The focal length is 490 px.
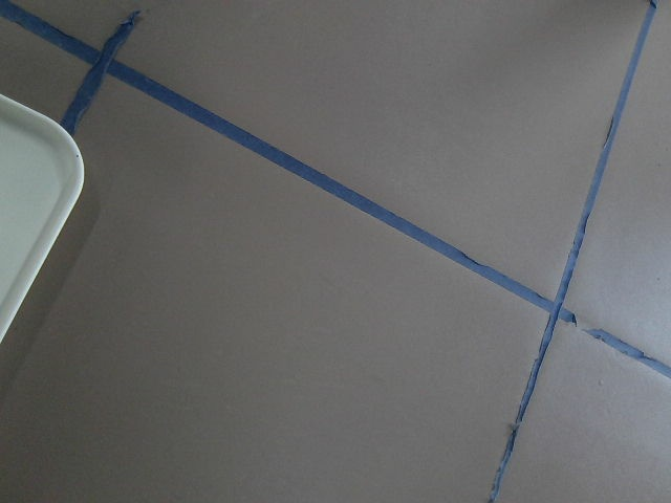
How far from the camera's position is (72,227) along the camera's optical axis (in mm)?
288

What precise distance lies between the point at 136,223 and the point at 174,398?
0.113 metres

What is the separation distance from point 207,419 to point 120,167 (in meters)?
0.169

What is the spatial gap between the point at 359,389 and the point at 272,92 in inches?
8.67

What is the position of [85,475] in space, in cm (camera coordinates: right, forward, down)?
(-14.9, 28.9, 13.2)

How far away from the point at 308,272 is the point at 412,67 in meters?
0.180

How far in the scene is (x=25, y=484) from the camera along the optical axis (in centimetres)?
27.7

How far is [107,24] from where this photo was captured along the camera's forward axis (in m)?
0.297

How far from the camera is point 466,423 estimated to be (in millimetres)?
394

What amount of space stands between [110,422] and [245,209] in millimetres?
156

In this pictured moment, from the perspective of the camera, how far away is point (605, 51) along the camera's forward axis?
459 millimetres

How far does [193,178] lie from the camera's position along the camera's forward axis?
0.315 metres

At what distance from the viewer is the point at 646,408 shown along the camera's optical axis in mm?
477

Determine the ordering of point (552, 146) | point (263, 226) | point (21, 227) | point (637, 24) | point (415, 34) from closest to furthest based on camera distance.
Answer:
point (21, 227)
point (263, 226)
point (415, 34)
point (552, 146)
point (637, 24)

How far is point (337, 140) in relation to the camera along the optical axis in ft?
1.160

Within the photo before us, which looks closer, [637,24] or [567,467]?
[567,467]

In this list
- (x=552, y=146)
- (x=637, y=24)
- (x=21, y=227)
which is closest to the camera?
(x=21, y=227)

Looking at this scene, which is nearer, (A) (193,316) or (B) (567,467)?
(A) (193,316)

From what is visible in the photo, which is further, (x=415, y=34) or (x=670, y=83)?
(x=670, y=83)

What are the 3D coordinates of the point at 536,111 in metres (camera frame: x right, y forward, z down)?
(0.175, 0.426, -0.125)

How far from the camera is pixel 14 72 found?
10.92 inches

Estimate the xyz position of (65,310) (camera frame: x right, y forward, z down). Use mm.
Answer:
(-159, 286, 33)

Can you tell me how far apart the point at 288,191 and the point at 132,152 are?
4.02 inches
